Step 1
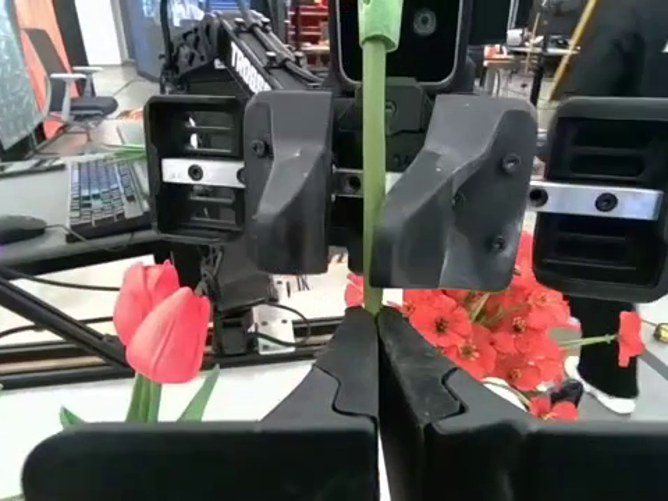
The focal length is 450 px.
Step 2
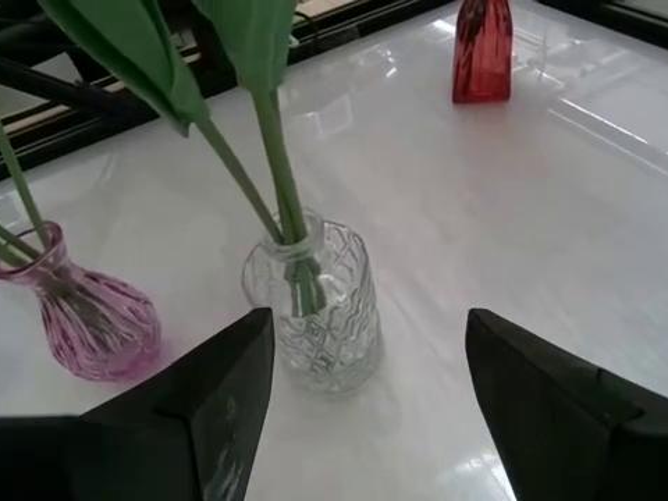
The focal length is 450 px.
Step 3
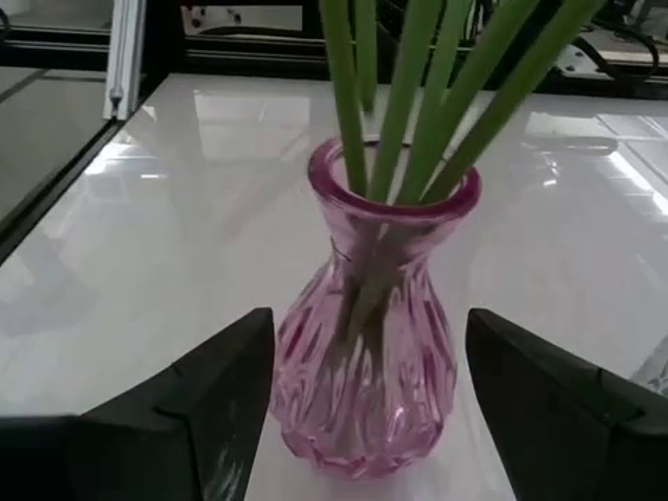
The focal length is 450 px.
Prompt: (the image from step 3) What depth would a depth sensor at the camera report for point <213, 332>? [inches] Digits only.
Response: 8.2

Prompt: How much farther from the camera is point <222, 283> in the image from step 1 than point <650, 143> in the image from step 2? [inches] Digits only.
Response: 7.4

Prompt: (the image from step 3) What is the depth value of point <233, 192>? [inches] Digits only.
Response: 11.6

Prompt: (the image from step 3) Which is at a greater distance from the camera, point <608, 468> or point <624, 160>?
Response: point <624, 160>

